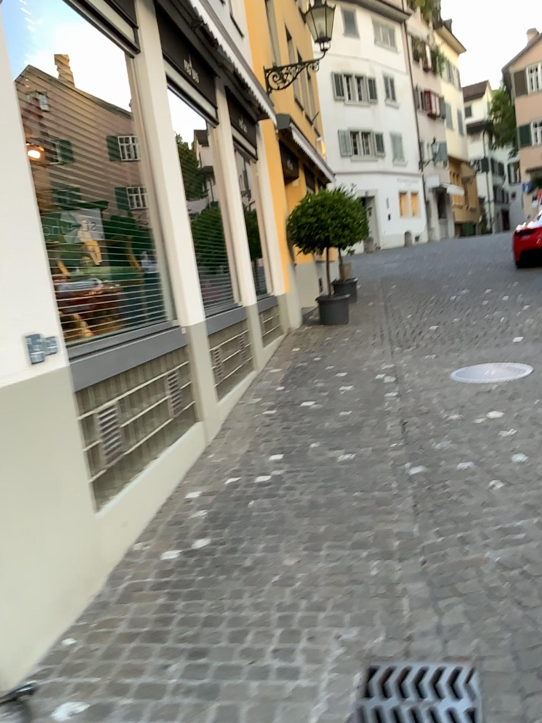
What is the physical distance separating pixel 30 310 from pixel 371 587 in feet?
5.96

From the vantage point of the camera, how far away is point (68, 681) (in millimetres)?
2460

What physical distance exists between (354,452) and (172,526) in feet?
4.74

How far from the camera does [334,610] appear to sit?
9.22 ft

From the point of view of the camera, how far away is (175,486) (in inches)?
179

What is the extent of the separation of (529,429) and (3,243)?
11.4ft

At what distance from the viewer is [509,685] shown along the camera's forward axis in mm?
2206

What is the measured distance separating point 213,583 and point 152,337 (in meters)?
1.88

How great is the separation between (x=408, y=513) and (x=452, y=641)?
4.00ft

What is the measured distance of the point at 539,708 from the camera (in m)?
2.07

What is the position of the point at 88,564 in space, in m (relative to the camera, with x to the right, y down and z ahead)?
(-0.81, 0.89, 3.16)

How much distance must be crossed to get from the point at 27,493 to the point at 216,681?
0.99 m

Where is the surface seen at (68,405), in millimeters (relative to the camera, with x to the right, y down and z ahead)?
(-881, 191, 3129)

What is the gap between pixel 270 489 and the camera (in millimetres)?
4288

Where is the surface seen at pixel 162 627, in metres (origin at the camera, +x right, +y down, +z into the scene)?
(-0.42, 1.04, 2.78)

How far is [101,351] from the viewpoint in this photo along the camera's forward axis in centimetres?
378

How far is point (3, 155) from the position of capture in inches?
110

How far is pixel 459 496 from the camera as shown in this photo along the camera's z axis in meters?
3.82
